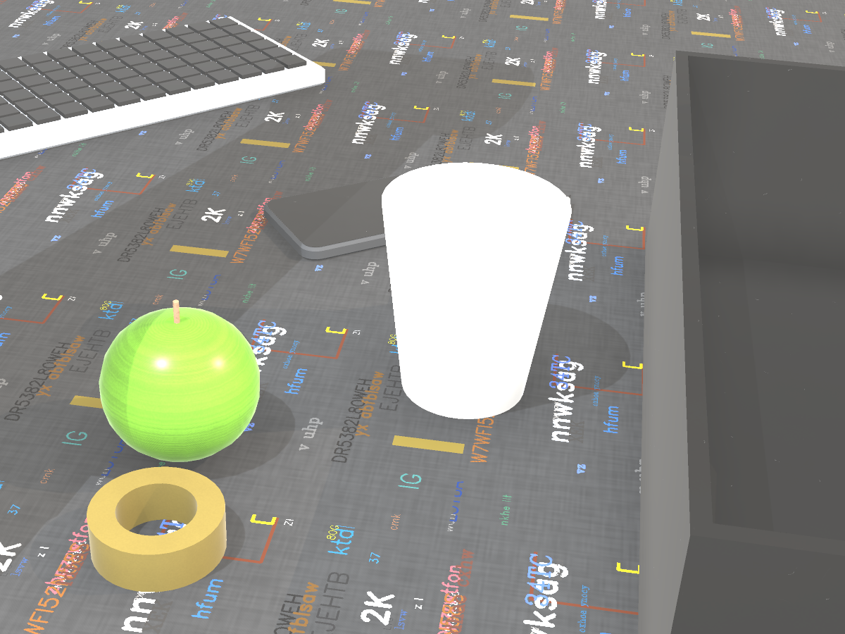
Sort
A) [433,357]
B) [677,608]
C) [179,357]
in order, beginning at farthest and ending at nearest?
1. [433,357]
2. [179,357]
3. [677,608]

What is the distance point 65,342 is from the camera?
0.656 m

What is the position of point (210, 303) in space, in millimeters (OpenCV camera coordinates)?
(-111, -7, 694)

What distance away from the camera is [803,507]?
568 mm

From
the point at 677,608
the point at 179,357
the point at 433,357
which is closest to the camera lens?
the point at 677,608

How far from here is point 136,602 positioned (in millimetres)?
505

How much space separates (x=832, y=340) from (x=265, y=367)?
293 millimetres

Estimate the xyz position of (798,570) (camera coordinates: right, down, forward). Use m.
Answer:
(0.105, 0.071, 0.370)

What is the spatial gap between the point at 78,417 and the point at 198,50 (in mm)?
435

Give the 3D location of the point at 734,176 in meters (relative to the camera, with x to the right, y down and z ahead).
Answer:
(0.173, -0.078, 0.733)

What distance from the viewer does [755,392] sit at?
0.642 m

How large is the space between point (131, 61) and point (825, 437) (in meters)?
0.563

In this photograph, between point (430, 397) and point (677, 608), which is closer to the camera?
point (677, 608)

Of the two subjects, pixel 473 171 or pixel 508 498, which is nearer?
pixel 508 498

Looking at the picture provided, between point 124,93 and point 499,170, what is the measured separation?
36.4 cm

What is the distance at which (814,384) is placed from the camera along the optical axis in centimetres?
65.0

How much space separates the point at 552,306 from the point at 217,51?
385 millimetres

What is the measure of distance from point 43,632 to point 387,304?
0.901ft

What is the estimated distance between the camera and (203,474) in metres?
0.573

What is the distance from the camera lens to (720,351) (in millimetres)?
672

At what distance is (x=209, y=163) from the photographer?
840mm

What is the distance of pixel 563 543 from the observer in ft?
1.790
